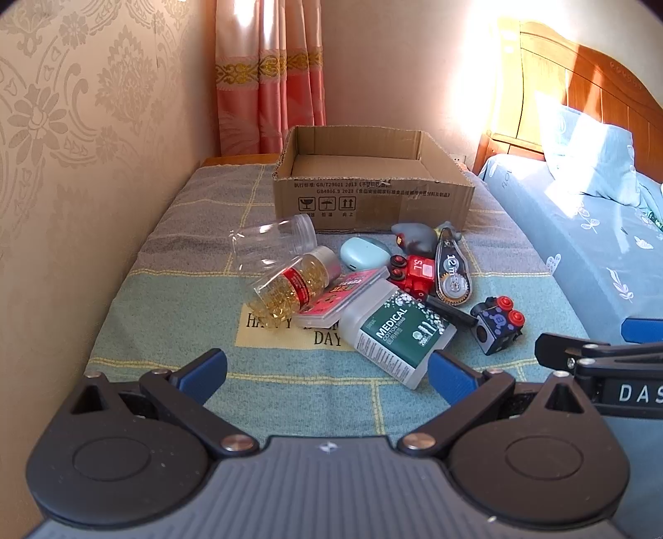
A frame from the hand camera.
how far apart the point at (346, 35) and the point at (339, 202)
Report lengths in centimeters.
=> Approximately 98.7 centimetres.
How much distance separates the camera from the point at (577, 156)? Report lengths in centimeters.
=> Approximately 83.7 centimetres.
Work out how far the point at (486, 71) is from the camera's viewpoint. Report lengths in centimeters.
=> Approximately 91.5 centimetres.
